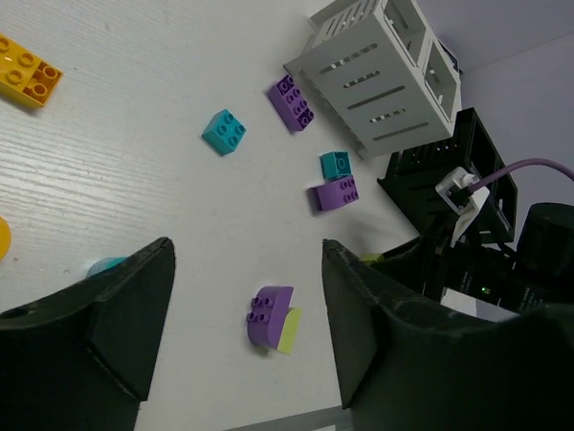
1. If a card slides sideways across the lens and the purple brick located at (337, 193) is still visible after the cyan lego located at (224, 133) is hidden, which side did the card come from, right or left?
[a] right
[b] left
[b] left
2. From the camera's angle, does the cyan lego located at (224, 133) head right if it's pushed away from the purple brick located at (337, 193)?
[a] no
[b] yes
[a] no
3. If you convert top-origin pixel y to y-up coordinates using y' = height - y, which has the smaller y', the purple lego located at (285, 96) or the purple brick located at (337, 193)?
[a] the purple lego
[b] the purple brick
[b] the purple brick
